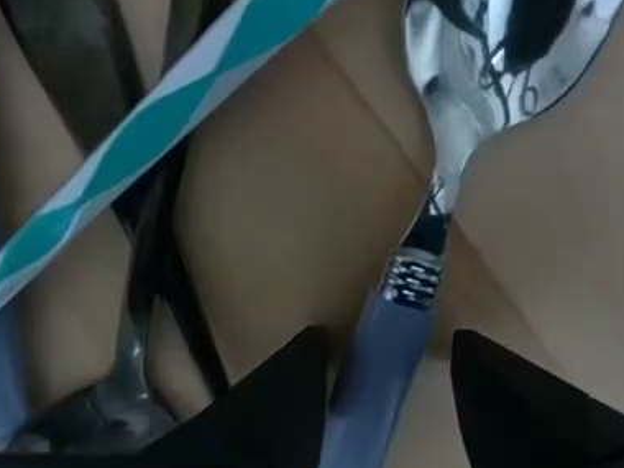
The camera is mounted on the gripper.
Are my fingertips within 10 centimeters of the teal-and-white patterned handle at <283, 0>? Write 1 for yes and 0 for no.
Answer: 1
